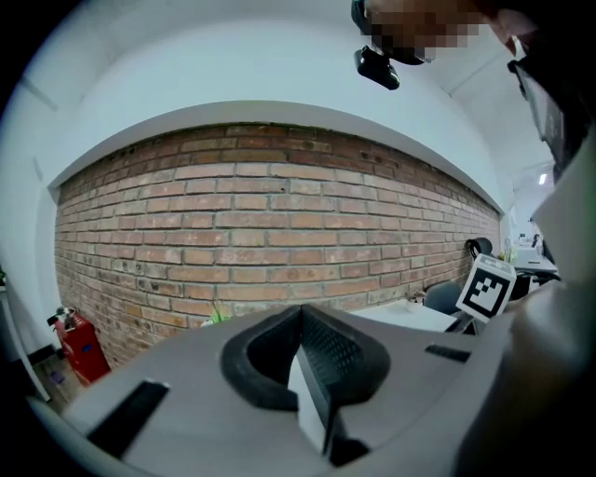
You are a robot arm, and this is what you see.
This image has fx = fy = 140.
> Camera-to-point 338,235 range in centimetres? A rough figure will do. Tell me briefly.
I'd estimate 48 cm.
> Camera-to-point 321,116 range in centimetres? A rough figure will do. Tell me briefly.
I'd estimate 38 cm.
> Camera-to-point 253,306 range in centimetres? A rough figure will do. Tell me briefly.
I'd estimate 42 cm.
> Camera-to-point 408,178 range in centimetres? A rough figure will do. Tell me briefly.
I'd estimate 56 cm.
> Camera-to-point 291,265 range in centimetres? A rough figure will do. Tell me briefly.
I'd estimate 45 cm.
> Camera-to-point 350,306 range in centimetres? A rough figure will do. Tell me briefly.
I'd estimate 47 cm.
